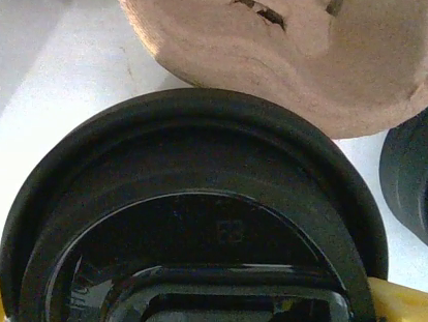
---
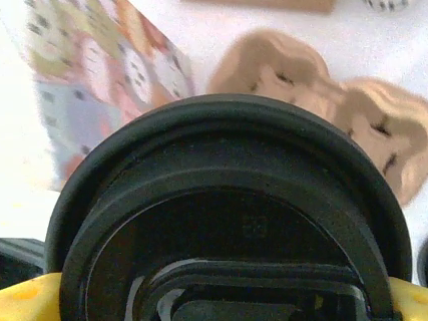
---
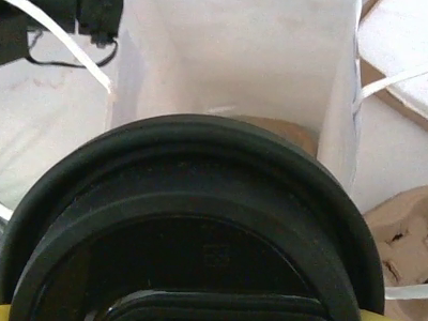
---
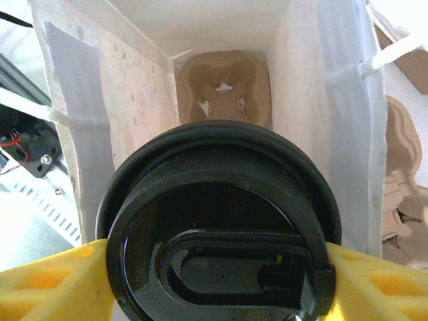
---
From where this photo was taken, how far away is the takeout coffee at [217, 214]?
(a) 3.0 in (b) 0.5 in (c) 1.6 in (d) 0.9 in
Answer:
a
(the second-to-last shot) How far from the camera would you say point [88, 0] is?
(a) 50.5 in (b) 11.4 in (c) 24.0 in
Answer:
b
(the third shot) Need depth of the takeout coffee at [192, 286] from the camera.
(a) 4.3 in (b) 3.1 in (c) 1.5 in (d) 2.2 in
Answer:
b
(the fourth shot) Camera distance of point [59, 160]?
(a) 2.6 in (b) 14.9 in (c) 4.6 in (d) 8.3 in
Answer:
b
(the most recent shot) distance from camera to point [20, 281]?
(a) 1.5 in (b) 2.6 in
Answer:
b
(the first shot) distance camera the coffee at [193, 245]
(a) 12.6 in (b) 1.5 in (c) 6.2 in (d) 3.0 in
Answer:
d
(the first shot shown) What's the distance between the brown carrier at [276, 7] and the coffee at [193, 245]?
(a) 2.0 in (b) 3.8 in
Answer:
b
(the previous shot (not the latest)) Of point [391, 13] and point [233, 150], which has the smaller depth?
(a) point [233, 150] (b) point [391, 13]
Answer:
a
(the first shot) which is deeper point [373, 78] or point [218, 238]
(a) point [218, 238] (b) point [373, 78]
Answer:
b
